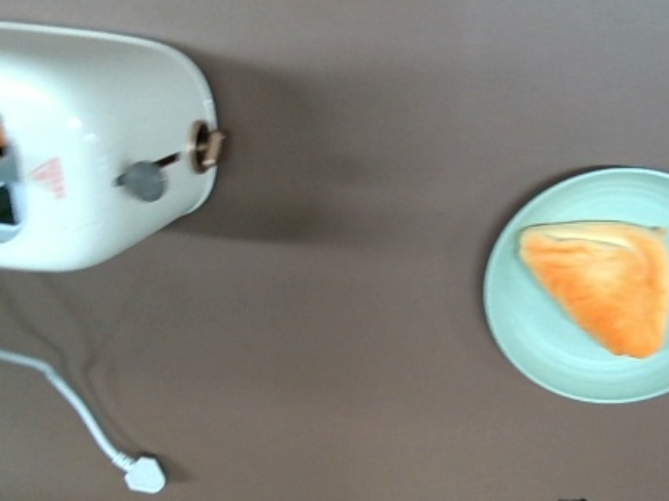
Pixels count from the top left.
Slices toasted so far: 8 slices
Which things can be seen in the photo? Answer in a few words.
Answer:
White toaster, power plug and cord, plate, triangular bread
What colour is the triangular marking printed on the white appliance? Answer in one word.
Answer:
Red
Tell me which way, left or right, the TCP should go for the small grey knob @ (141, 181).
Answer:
left
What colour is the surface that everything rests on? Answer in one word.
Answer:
Brown
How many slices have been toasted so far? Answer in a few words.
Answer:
8 slices
